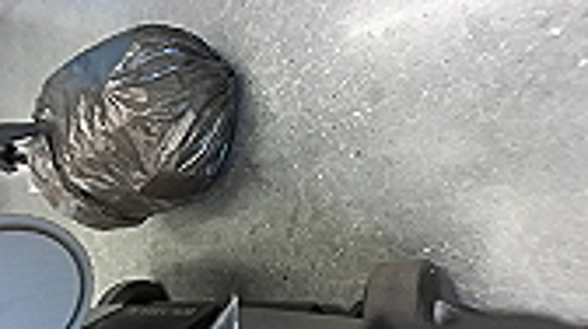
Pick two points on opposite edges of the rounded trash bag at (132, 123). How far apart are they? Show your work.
True span: about 24.3 cm
Edge pixels: (94, 46), (173, 206)
Span in the image = sqrt((173 - 94)^2 + (206 - 46)^2) = 178 px
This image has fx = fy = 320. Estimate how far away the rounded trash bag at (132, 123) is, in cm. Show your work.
Distance = focal length * true span / span in the image = 320 * 24.3 / 178 = 43.7 cm
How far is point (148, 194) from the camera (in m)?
0.449
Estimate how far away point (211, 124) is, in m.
0.437
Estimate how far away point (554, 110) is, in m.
0.305
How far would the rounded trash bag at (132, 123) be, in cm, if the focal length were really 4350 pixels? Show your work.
Distance = focal length * true span / span in the image = 4350 * 24.3 / 178 = 593.8 cm
